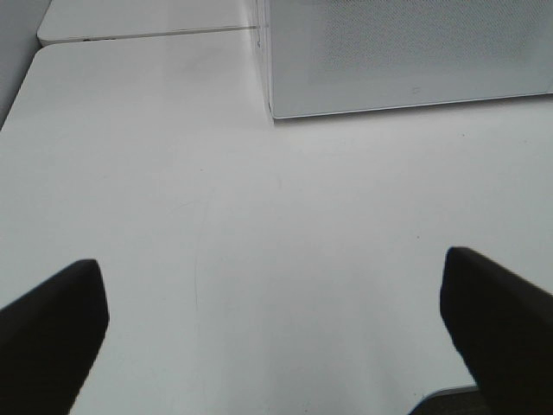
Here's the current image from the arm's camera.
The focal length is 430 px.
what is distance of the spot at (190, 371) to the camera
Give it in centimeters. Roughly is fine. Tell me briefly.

About 35cm.

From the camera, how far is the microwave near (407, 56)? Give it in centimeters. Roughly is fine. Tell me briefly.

I'd say 50cm.

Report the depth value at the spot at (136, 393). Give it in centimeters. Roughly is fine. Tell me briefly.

It's 34cm away.

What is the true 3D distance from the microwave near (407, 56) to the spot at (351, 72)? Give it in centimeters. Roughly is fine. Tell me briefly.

roughly 7cm

